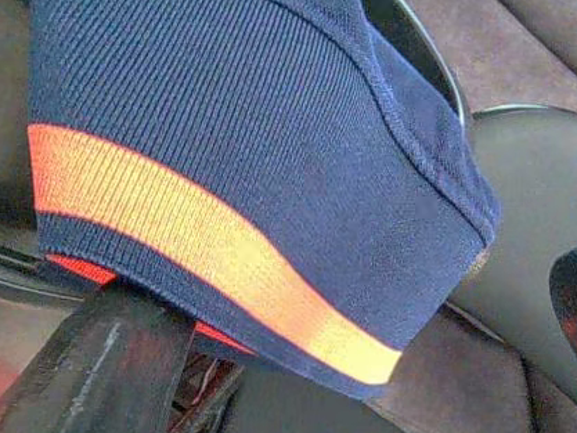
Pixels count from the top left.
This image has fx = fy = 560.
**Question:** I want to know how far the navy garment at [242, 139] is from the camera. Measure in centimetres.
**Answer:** approx. 10 centimetres

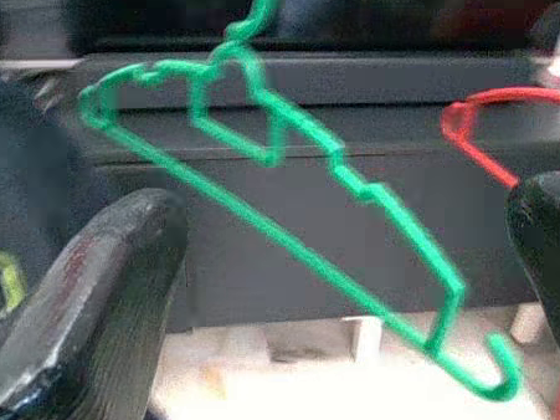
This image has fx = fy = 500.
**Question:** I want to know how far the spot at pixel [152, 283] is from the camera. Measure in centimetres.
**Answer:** approx. 8 centimetres

